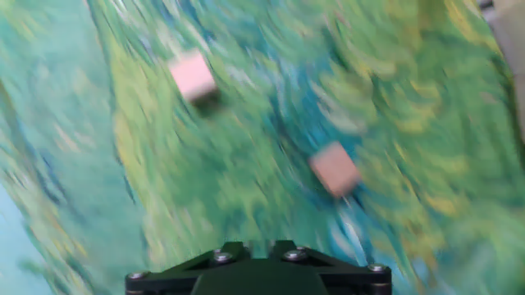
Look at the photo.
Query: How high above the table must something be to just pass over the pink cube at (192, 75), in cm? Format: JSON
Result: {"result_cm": 3}
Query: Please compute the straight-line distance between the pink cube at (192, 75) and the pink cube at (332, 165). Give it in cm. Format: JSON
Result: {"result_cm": 14}
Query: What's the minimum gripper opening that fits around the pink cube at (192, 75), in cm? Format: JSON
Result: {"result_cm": 3}
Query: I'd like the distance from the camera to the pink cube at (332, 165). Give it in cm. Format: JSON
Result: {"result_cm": 32}
